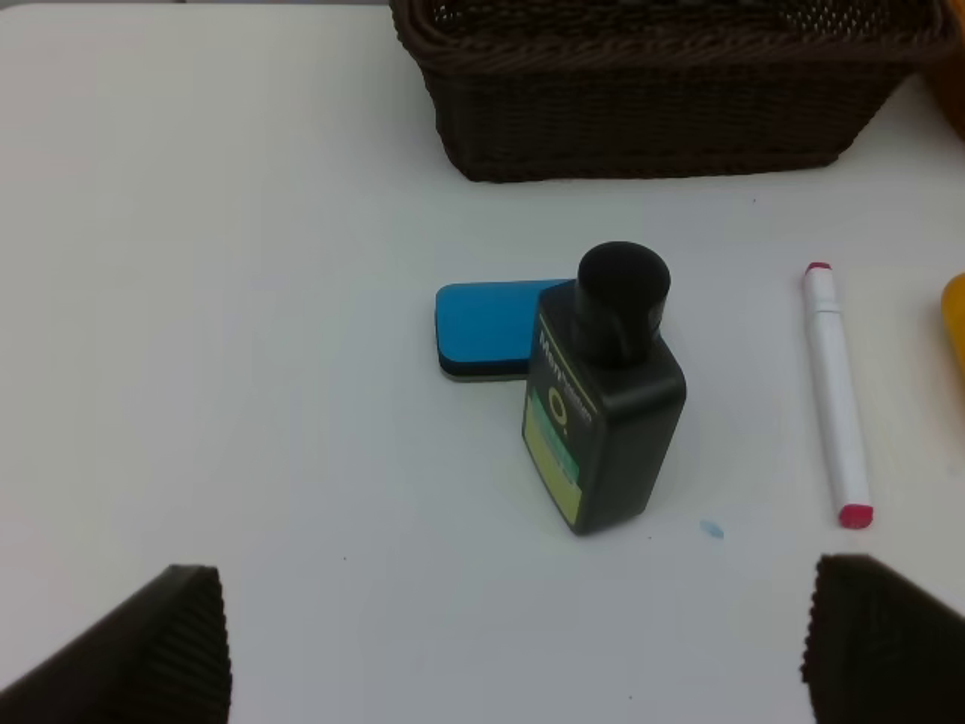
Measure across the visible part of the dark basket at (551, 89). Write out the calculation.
Physical span ~ 24.6 cm
Edges: (430, 90), (891, 90)
Apparent span = 891 - 430 = 461 px
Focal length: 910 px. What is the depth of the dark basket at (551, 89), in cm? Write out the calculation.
Depth = focal length * physical span / apparent span = 910 * 24.6 / 461 = 48.6 cm
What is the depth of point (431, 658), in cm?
36.7
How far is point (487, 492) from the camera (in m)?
0.412
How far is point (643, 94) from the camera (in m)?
0.468
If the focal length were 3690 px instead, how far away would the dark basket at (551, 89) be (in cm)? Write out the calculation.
Depth = focal length * physical span / apparent span = 3690 * 24.6 / 461 = 196.9 cm
